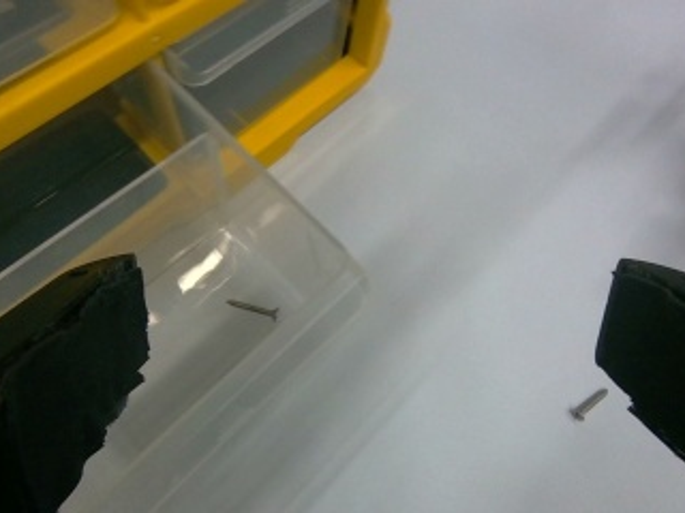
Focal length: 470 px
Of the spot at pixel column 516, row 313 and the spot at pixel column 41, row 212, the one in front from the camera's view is the spot at pixel column 41, row 212.
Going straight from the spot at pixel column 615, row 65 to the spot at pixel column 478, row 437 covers 28.1 cm.
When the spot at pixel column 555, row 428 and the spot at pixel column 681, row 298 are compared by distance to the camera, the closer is the spot at pixel column 681, row 298.
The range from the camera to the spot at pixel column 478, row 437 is 23.2 cm.
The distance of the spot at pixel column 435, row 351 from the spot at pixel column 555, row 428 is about 7.1 cm.
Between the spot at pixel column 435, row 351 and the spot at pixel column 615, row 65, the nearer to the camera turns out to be the spot at pixel column 435, row 351.
